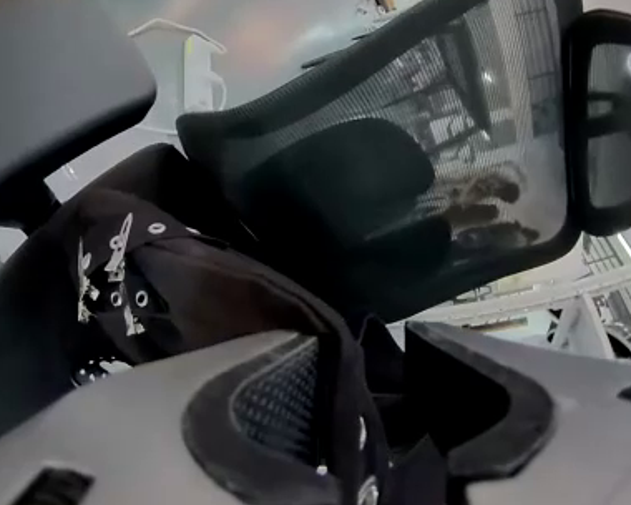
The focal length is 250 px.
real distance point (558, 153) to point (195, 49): 85.2 cm
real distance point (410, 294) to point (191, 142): 45.6 cm
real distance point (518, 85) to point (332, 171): 27.9 cm
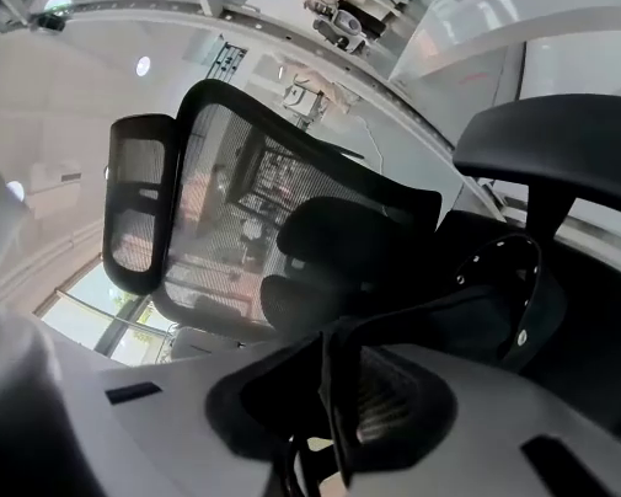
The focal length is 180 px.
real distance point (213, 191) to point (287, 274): 22.4 cm
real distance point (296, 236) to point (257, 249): 8.6 cm
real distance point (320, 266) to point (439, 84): 42.4 cm
